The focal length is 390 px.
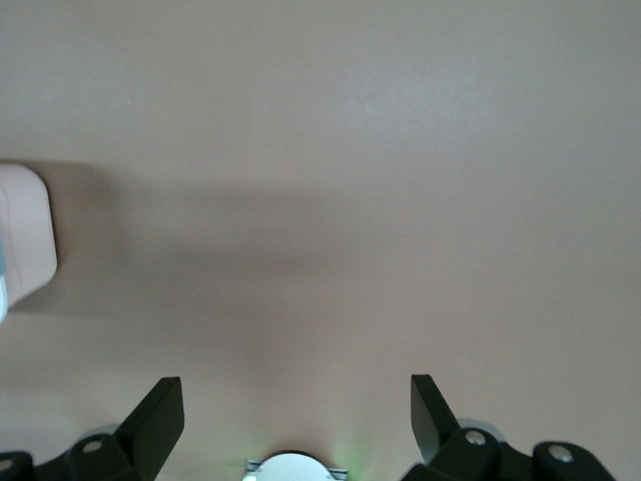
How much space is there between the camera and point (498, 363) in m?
0.624

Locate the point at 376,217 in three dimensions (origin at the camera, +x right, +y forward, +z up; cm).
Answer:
(7.9, 57.6, 3.6)

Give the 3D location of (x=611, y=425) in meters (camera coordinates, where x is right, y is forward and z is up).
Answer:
(0.480, 0.639, -0.305)

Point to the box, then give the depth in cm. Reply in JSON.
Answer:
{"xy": [25, 235], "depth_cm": 53.0}

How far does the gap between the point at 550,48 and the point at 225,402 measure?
733mm

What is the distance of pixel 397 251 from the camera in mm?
587

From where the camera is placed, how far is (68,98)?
1.837 ft

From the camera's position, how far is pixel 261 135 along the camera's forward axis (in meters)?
0.556

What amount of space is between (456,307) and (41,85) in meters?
0.701

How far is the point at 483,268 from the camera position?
0.585m

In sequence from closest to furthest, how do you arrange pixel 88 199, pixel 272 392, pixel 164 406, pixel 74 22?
pixel 164 406
pixel 74 22
pixel 88 199
pixel 272 392

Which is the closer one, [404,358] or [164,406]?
[164,406]

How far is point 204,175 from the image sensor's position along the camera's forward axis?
0.577m

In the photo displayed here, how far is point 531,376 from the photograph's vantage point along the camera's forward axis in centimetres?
62.6

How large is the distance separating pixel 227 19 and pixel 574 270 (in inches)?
24.14

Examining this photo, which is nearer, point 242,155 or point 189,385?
point 242,155

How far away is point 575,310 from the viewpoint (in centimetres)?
59.2

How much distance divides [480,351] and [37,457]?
0.846m
